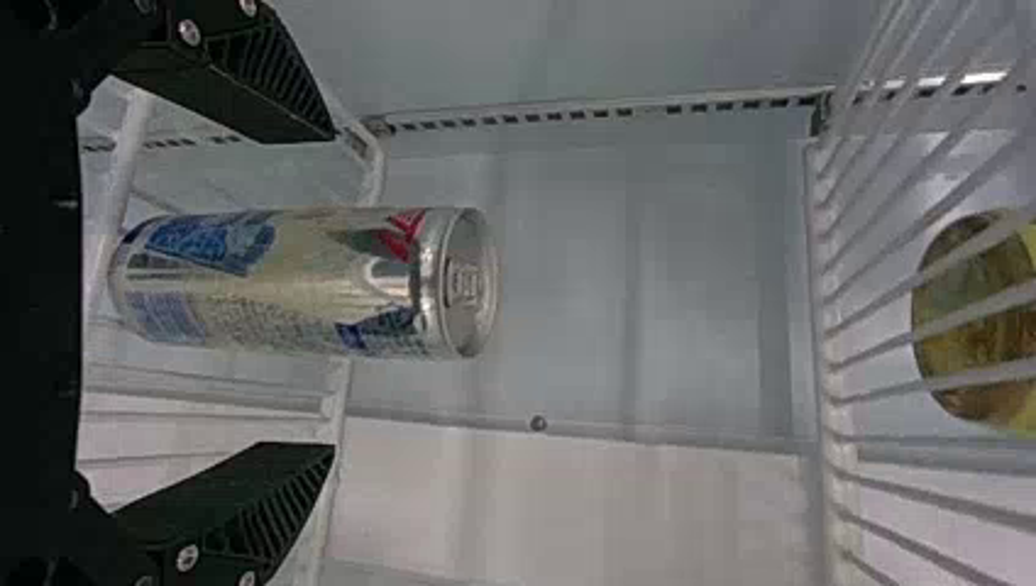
Prompt: How much length does the silver can near (294, 284) have?
Response: about 0.141 meters

Prompt: Would a ruler show the silver can near (294, 284) as wider than 0.09 meters?
Response: no

